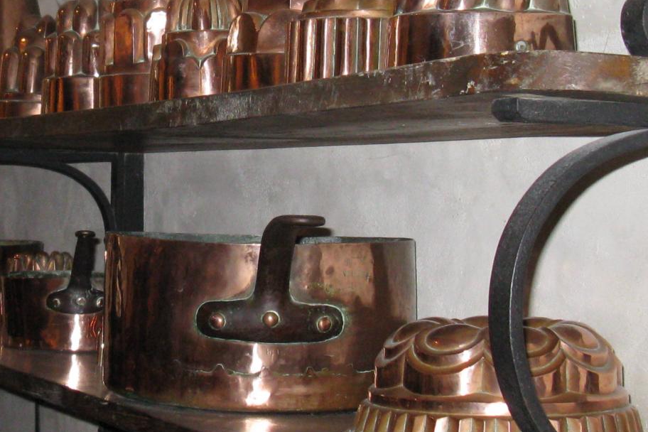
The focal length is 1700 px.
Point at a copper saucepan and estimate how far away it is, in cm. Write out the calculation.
Location: (252, 315)
Opposite edges: (105, 325), (413, 303)
Span in pixels = √((413 - 105)² + (325 - 303)²) = 309 px
Physical span ≈ 28.5 cm
Distance from the camera = focal length × physical span / span in pixels = 1700 × 28.5 / 309 = 156.8 cm
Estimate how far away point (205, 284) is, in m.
1.565
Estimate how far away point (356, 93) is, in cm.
137.5
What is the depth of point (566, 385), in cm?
137.6
